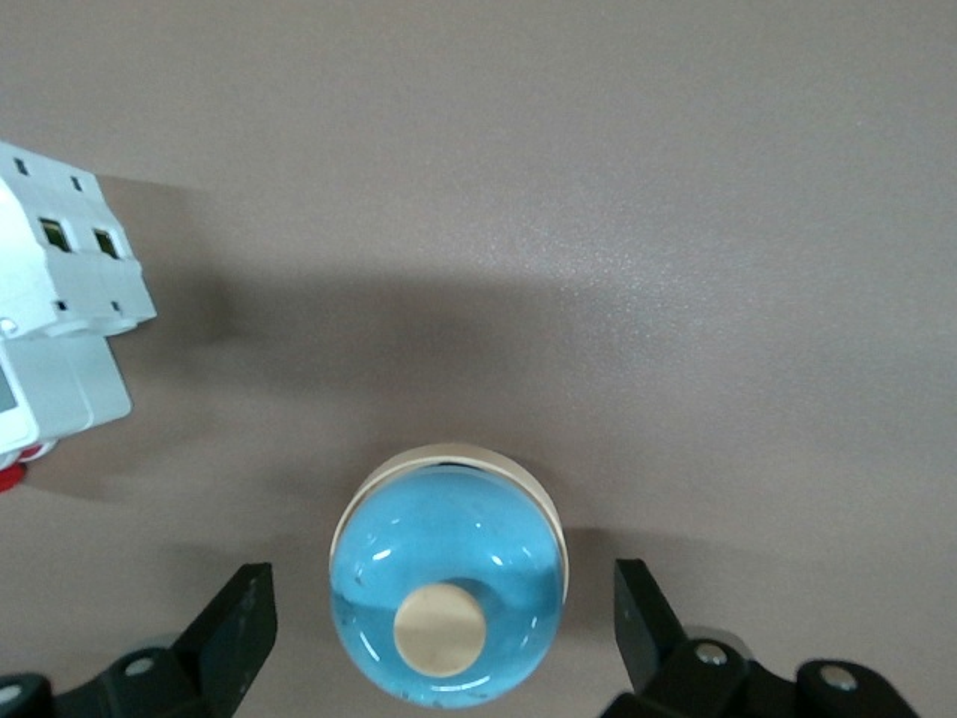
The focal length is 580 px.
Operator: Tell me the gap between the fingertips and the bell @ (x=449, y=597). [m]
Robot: approx. 0.040 meters
